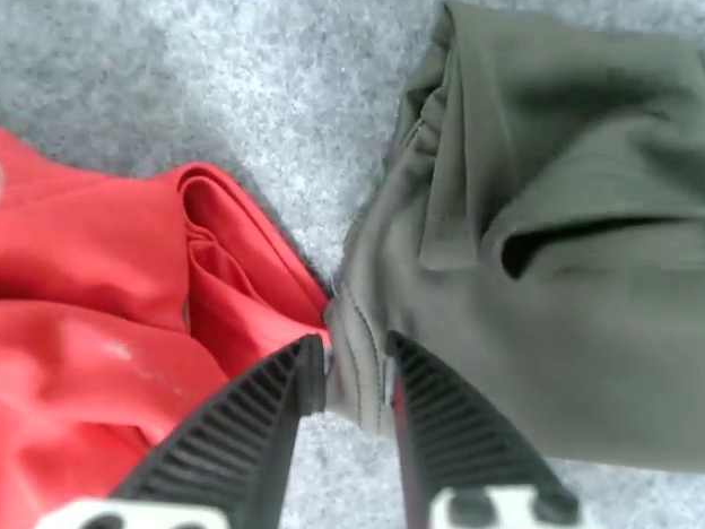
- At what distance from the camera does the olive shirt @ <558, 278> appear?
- about 17.5 centimeters
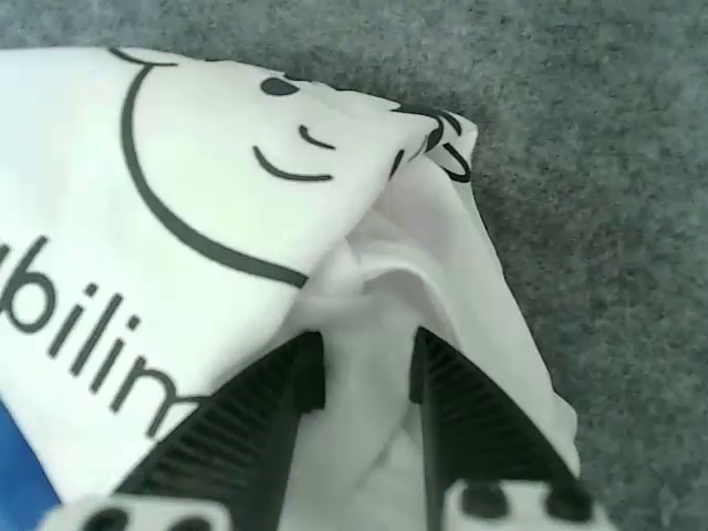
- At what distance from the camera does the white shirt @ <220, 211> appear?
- about 12.3 centimeters
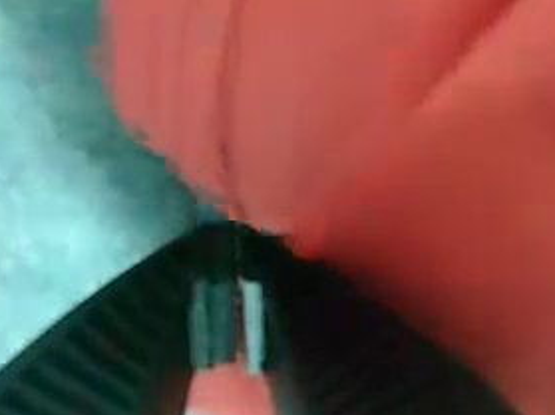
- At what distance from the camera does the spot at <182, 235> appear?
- about 12.6 centimeters
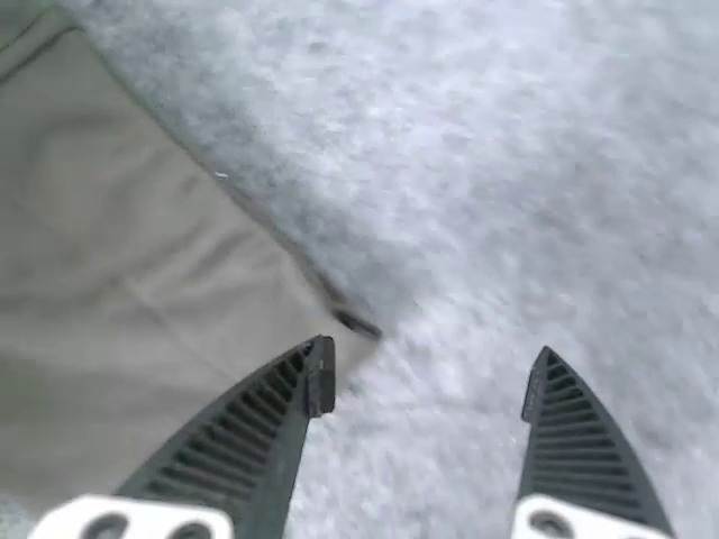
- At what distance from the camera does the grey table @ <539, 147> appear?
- about 19.0 centimeters
